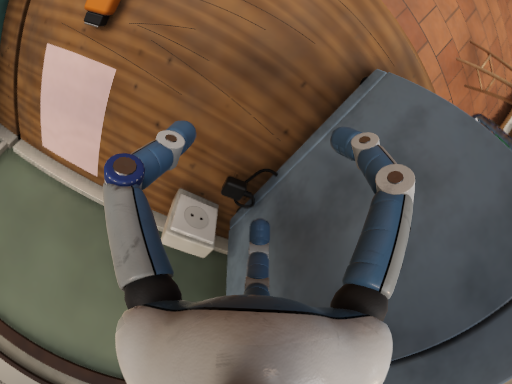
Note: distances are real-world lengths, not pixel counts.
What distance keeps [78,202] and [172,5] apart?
0.441 meters

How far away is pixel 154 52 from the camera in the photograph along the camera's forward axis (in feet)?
0.666

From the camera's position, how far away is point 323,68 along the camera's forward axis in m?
0.235

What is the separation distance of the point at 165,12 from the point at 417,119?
33.5 centimetres

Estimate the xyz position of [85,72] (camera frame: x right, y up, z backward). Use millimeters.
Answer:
(-288, 202, -193)

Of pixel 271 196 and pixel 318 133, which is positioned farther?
pixel 271 196

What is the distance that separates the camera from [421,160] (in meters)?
0.128

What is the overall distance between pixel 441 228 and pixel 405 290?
0.054 meters

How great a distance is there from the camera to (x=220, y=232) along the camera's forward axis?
1.643ft

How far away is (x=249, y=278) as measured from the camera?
13.5 centimetres

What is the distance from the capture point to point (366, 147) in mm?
85

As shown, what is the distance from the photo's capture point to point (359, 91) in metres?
0.232

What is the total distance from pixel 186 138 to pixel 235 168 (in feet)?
0.842

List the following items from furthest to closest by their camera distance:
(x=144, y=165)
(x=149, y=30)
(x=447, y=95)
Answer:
(x=447, y=95) > (x=149, y=30) > (x=144, y=165)

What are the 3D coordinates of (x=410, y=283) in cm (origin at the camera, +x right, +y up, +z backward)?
(11.5, -6.8, -10.1)

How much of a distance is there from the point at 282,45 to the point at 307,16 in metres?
0.059

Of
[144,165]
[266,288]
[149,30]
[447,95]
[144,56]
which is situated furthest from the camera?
[447,95]

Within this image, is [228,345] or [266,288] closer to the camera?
[228,345]

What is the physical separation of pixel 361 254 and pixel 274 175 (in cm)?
28.9

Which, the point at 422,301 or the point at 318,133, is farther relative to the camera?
the point at 318,133

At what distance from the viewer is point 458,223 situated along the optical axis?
8.4 cm

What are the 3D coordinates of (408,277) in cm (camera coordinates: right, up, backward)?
(11.5, -6.4, -10.5)

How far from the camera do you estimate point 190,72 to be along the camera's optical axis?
9.19 inches
